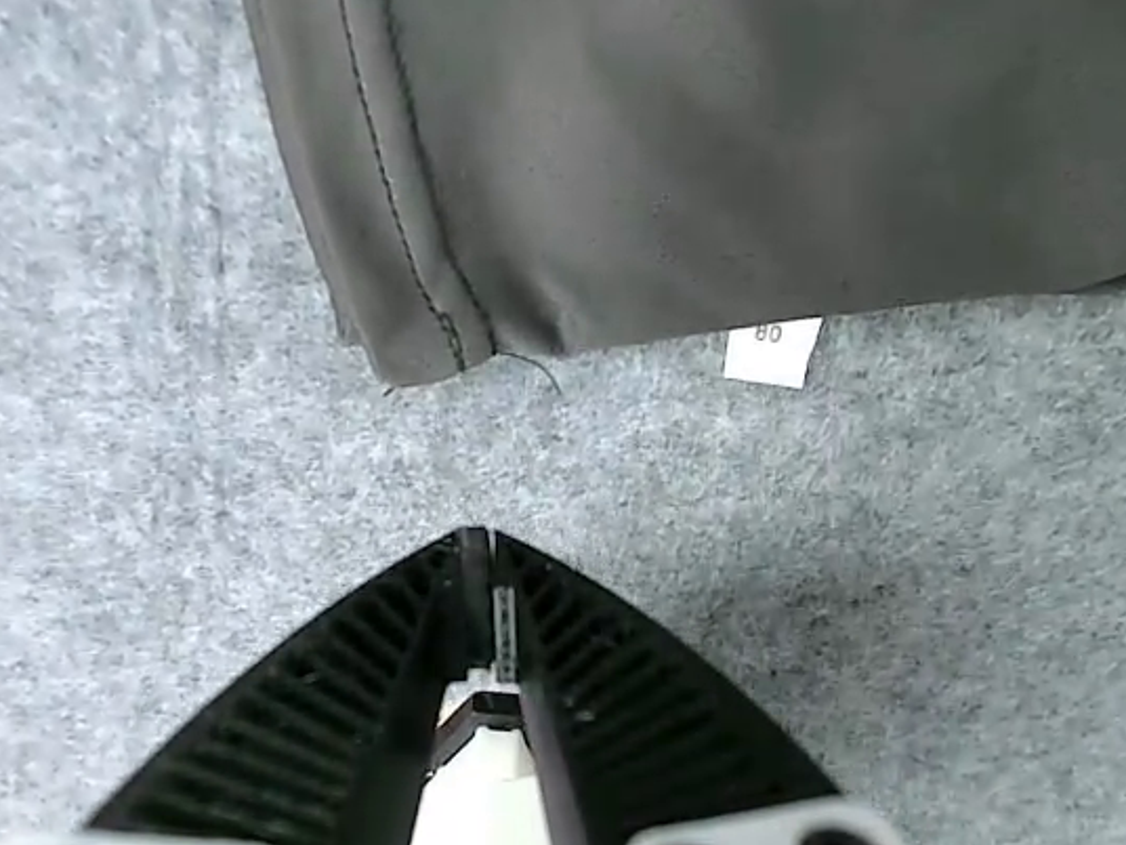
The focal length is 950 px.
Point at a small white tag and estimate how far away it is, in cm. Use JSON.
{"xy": [774, 349], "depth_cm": 18.0}
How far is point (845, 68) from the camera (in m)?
0.157
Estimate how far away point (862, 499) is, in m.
0.194
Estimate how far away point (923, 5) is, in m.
0.153
